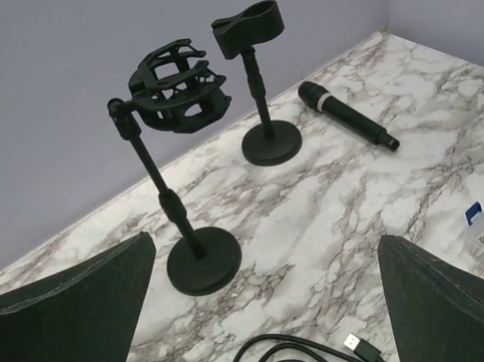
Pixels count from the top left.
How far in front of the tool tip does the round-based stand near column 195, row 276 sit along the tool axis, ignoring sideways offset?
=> 0.182 m
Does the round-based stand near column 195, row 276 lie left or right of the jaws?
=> left
